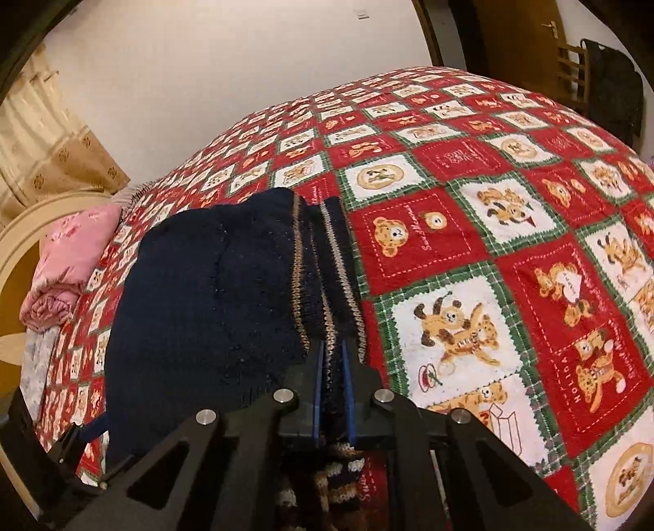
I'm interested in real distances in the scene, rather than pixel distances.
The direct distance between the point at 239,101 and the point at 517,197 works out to 173.6 cm.
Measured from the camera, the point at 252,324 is 13.1 cm away.
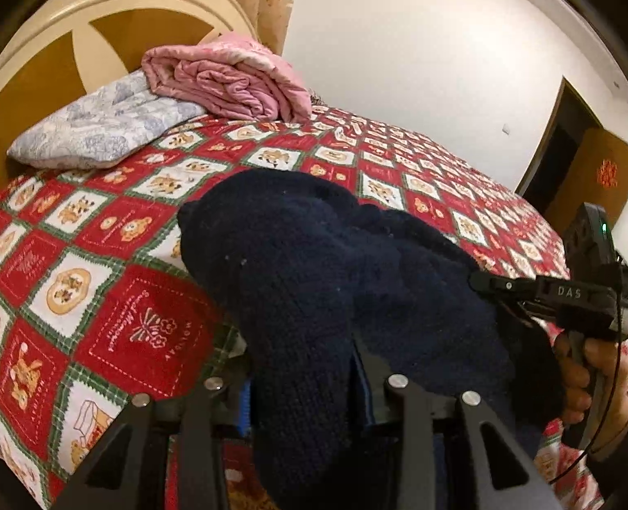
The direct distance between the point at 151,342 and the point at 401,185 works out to 46.1 cm.
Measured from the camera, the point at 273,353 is 7.9 cm away.
